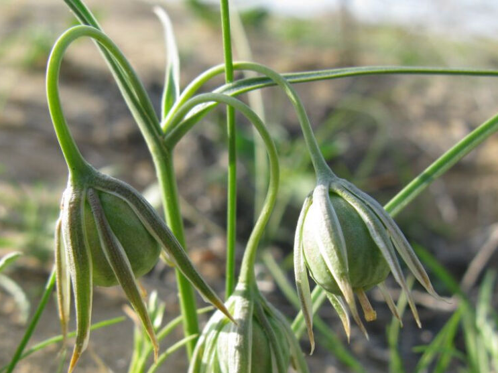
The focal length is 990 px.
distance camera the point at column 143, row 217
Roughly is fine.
From the viewpoint of this photo, the point at column 143, row 217 is 10 cm away.
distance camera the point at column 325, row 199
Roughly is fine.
From the viewpoint of this photo, the point at column 325, row 199 is 10 cm away.
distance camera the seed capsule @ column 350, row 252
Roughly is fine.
From the viewpoint of this photo, the seed capsule @ column 350, row 252 is 10 cm away.
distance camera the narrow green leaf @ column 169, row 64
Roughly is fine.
From the viewpoint of this photo, the narrow green leaf @ column 169, row 64 is 12 cm away.
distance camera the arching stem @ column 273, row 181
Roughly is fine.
From the viewpoint of this photo, the arching stem @ column 273, row 181 is 10 cm away.
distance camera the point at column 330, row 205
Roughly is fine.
From the viewpoint of this photo, the point at column 330, row 205 is 10 cm away.
